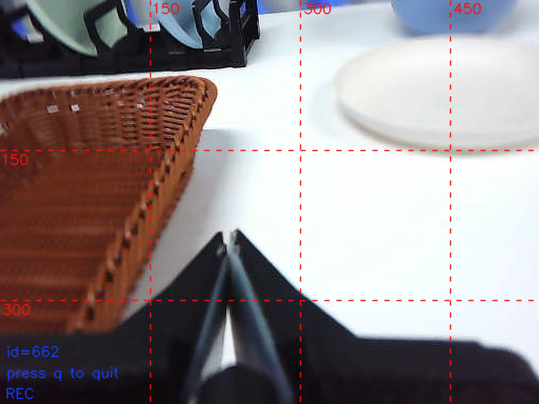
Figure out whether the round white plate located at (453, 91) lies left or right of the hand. right
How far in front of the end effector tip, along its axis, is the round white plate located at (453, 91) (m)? 0.319
